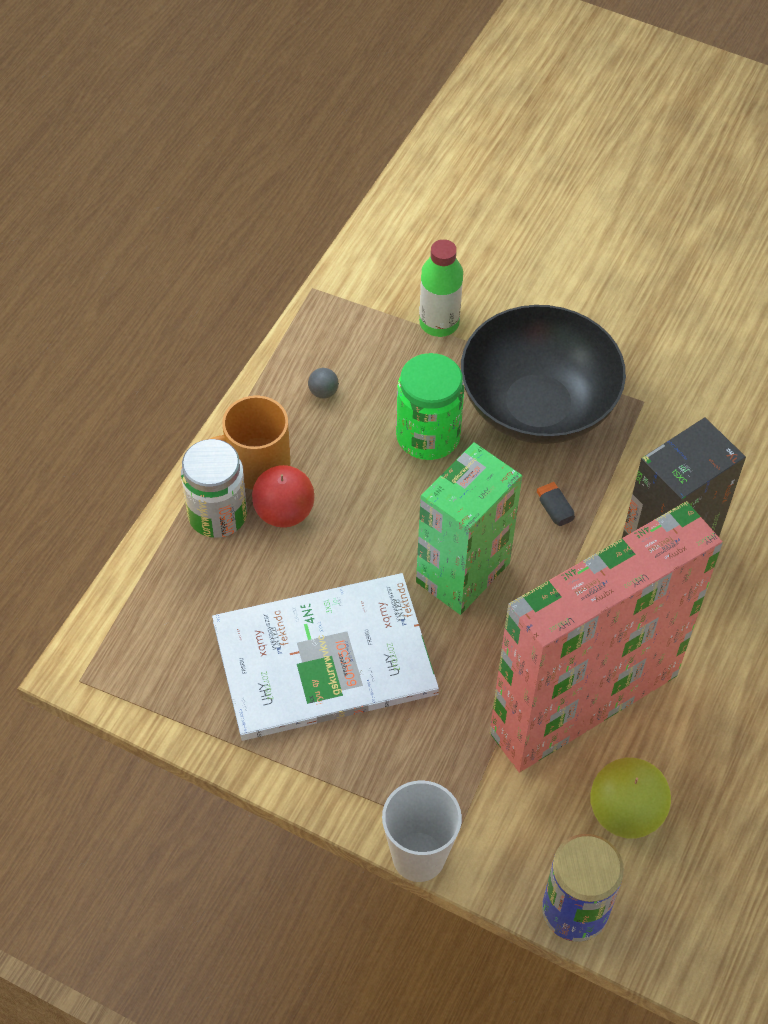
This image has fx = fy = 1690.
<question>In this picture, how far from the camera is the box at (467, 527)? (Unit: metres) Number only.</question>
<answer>1.71</answer>
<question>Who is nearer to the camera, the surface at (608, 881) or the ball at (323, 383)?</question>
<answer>surface at (608, 881)</answer>
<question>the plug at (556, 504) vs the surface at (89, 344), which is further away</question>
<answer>surface at (89, 344)</answer>
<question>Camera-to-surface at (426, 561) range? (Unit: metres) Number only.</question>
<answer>1.82</answer>
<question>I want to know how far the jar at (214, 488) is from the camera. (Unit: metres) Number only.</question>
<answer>1.82</answer>
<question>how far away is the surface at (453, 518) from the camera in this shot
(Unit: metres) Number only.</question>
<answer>1.71</answer>
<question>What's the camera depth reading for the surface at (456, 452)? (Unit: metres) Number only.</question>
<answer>1.97</answer>
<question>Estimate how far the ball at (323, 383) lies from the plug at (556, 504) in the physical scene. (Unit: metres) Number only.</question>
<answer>0.31</answer>
